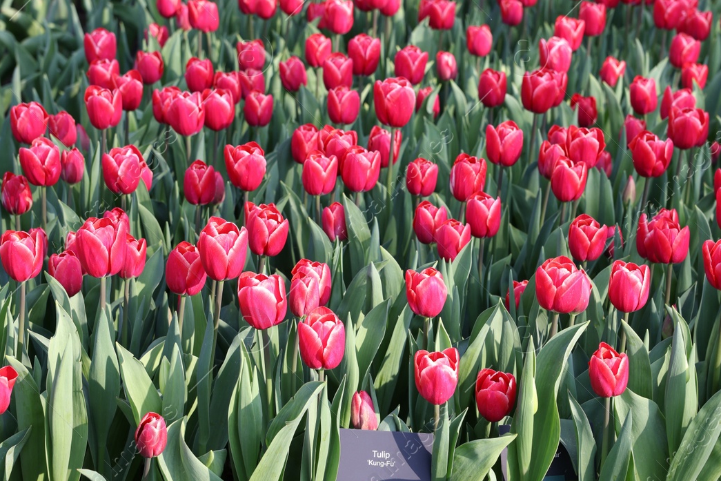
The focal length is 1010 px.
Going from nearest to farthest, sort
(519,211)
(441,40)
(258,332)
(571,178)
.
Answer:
(258,332)
(571,178)
(519,211)
(441,40)

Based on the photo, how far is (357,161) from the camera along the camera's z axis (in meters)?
2.16

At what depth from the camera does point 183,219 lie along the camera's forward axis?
7.85 feet

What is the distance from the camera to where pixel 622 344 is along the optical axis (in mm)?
2003

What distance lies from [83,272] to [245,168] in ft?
1.32

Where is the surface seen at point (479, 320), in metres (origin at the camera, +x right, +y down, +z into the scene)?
(0.23, 0.15, 1.95)

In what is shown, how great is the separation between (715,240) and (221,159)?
1.29m

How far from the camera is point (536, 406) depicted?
5.76 ft

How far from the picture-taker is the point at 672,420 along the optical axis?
1777 mm

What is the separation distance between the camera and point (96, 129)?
2.84 metres

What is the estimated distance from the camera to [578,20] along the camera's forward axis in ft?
10.3

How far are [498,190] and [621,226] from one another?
1.05ft

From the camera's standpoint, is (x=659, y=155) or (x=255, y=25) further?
(x=255, y=25)

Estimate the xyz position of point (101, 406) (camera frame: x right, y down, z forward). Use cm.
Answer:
(-47, 30, 187)

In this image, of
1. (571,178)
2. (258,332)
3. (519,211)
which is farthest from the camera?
(519,211)

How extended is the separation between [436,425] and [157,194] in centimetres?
124

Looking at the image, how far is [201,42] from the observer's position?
3.64 m

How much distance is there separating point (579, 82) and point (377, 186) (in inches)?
44.9

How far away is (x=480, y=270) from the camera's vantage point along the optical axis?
2249 mm

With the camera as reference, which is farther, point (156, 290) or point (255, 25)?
point (255, 25)

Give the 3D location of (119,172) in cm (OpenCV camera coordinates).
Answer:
(-52, -15, 220)

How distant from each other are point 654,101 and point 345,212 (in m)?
1.02

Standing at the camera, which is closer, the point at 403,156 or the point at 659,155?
the point at 659,155
